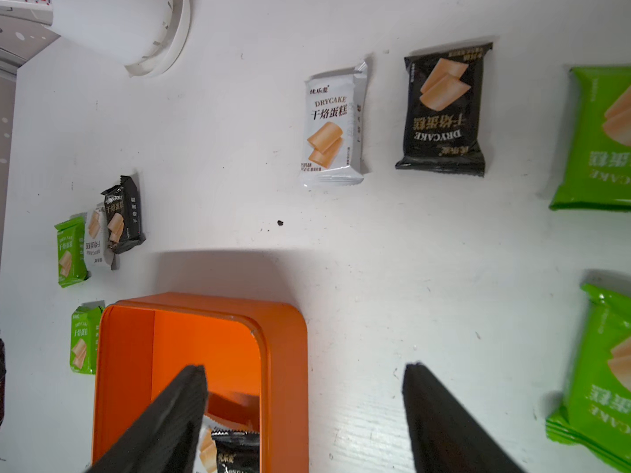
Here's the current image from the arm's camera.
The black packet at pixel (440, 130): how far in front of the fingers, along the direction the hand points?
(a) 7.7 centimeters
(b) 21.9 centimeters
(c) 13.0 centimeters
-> c
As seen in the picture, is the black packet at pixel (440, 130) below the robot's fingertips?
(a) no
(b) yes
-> a
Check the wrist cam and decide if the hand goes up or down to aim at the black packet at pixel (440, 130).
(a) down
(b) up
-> b
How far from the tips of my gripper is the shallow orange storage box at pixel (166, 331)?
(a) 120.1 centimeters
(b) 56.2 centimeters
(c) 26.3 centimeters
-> c
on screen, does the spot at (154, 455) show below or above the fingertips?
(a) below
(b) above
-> a
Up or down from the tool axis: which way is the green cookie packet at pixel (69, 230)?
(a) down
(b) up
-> a
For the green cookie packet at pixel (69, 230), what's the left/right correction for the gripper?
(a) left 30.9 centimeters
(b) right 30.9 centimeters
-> a
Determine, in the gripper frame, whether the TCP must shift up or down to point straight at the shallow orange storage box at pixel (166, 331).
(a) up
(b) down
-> b
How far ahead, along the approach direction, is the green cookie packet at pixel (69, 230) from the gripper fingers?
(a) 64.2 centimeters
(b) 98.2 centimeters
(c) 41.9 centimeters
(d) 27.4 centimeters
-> d
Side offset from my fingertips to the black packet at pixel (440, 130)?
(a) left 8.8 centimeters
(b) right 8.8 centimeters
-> b
